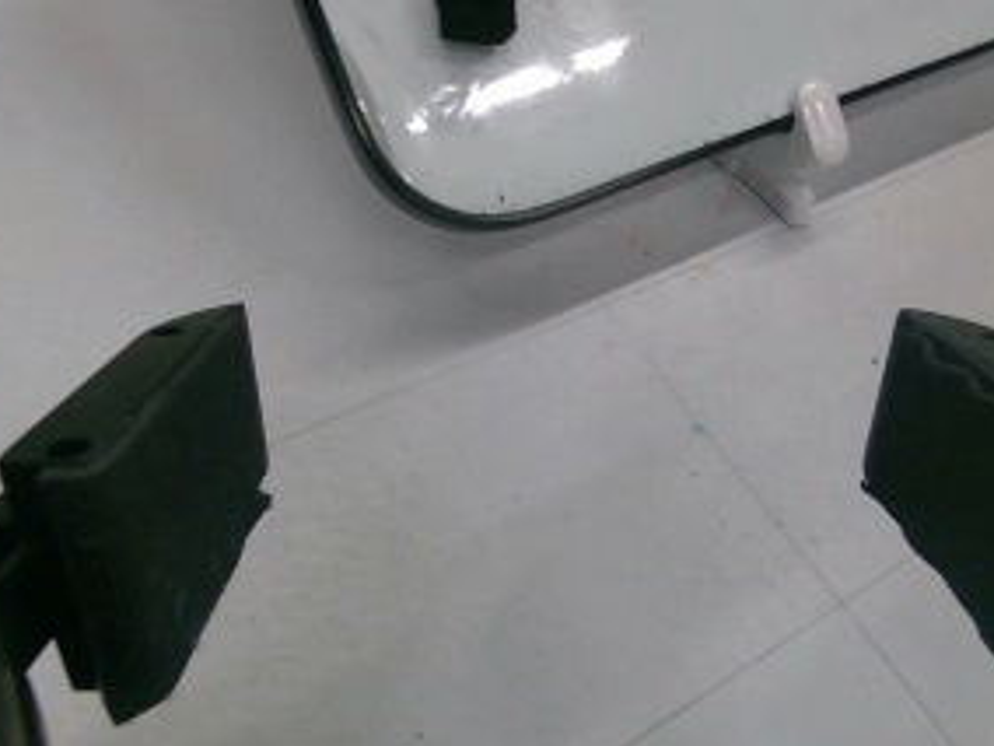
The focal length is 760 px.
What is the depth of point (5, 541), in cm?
6.9
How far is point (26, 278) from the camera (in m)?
0.192
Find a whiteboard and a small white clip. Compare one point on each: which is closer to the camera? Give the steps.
Whiteboard: pixel (509, 131), depth ≈ 17.0 cm
Small white clip: pixel (782, 159), depth ≈ 21.0 cm
Depths: 17.0 < 21.0
Closer: whiteboard
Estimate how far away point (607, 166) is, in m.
0.180
